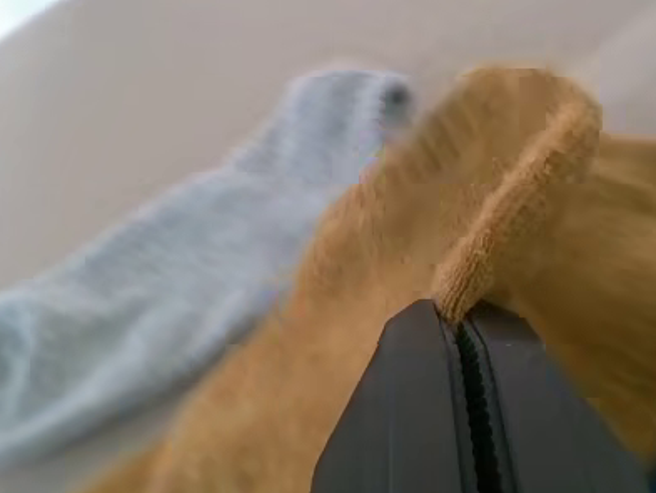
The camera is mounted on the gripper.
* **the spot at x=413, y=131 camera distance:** 6 inches
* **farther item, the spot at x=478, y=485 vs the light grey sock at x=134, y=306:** the light grey sock at x=134, y=306
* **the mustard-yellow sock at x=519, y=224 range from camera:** 4 inches
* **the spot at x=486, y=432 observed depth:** 3 inches
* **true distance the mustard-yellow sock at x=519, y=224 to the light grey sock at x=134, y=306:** 6 inches
